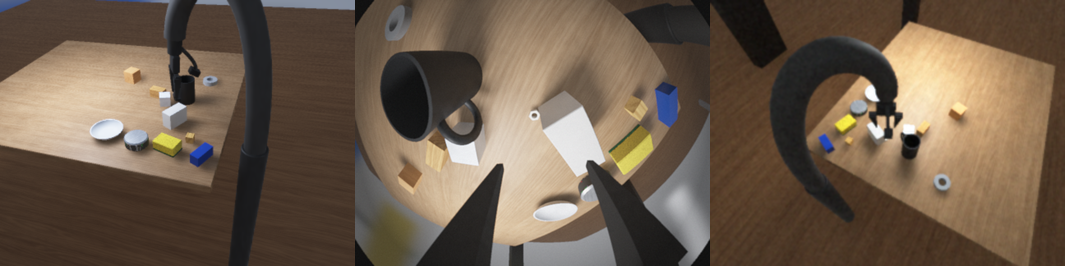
depth to the sponge @ (631,149): 7 in
measured distance the box @ (570,131) to the nut @ (534,117): 3 in
farthest of the mug @ (442,89) and the cube @ (469,151): The cube
depth excess of the spot at (429,210) over the block @ (636,107): 10 in
the nut @ (534,117) z distance from camera: 7 in
which nearer the spot at (507,227) or the box @ (570,131): The box @ (570,131)
camera distance the spot at (608,76) minus the spot at (555,3): 2 in
viewer distance to the spot at (561,149): 5 in
